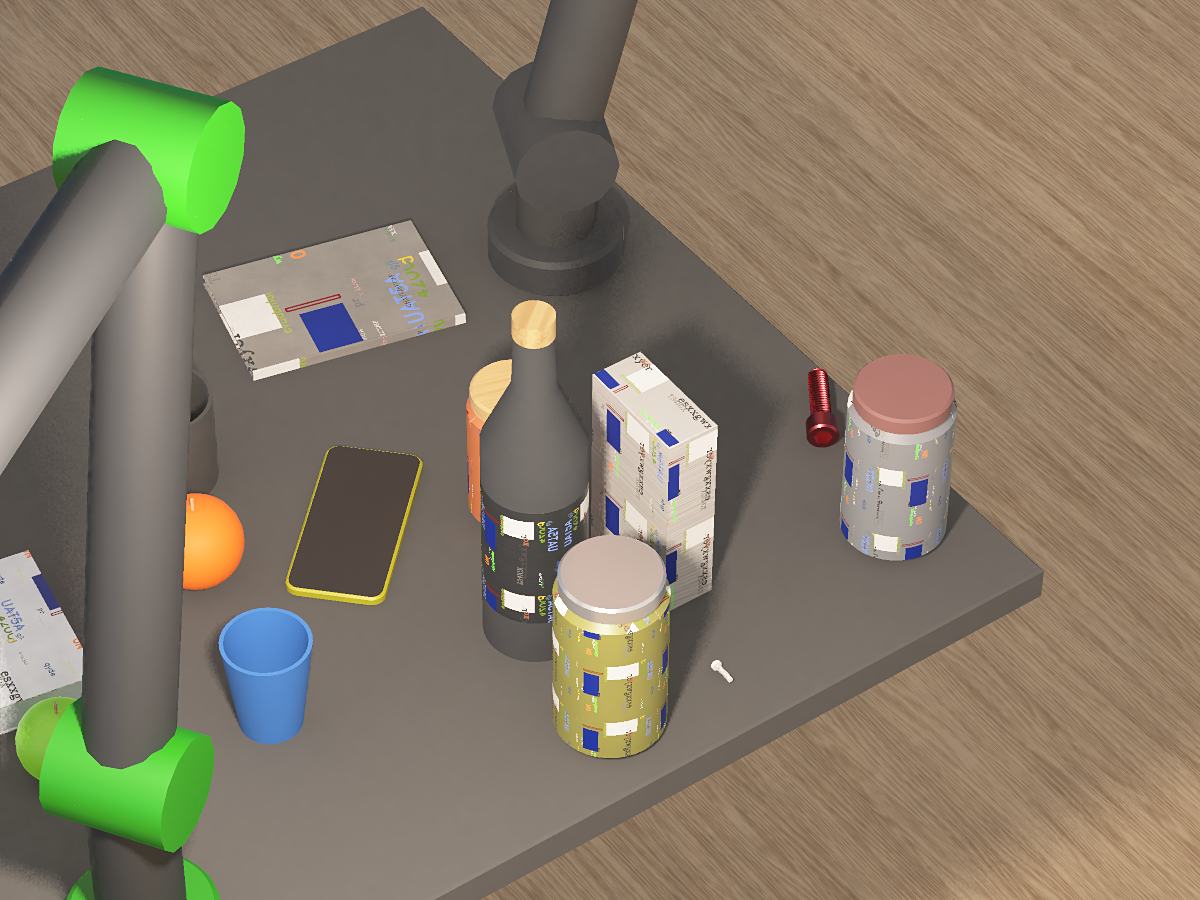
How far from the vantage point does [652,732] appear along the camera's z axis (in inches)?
113.04

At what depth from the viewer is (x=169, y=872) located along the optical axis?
268.1 cm

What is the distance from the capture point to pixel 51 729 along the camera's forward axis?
2821mm

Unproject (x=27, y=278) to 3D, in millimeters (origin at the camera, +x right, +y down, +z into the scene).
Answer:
(-319, -96, 2294)

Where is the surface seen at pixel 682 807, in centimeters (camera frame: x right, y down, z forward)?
(8.1, 35.1, 404.0)

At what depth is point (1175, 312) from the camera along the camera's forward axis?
14.980 ft

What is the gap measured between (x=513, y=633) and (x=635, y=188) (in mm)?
1837

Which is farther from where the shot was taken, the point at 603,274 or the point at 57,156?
the point at 603,274

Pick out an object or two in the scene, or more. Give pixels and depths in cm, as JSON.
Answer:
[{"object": "book", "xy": [333, 299], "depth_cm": 320.6}, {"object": "bolt", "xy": [820, 411], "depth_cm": 310.5}]

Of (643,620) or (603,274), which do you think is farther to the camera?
(603,274)

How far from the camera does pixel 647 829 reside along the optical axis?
4019 millimetres

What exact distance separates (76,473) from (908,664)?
63.9cm

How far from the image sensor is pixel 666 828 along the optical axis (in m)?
4.02

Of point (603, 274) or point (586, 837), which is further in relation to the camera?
point (603, 274)

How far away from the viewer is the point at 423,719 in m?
2.90

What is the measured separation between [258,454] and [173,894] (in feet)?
1.61

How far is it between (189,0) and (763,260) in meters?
0.82

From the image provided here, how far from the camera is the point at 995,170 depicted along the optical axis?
4.74 metres
